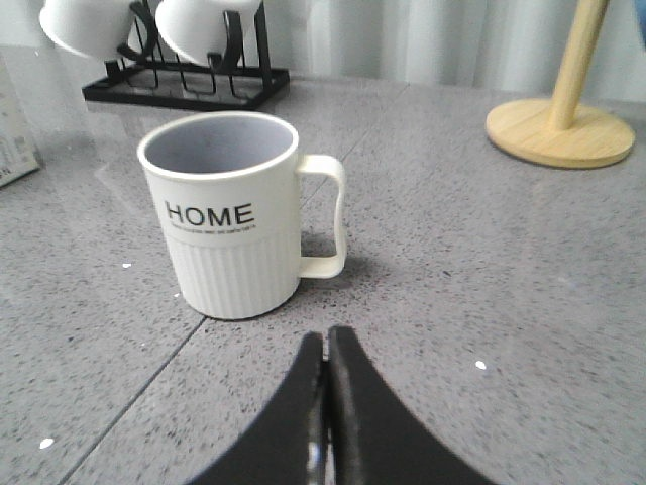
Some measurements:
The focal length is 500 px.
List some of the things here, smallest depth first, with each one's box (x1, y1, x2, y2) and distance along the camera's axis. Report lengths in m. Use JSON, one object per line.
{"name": "white mug", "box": [137, 111, 346, 319], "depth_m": 0.228}
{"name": "wooden stand", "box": [487, 0, 635, 169], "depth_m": 0.457}
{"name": "white mug", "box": [155, 0, 260, 67], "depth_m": 0.486}
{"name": "white mug", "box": [39, 0, 157, 61], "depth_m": 0.536}
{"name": "black metal rack", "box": [82, 3, 290, 111], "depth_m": 0.640}

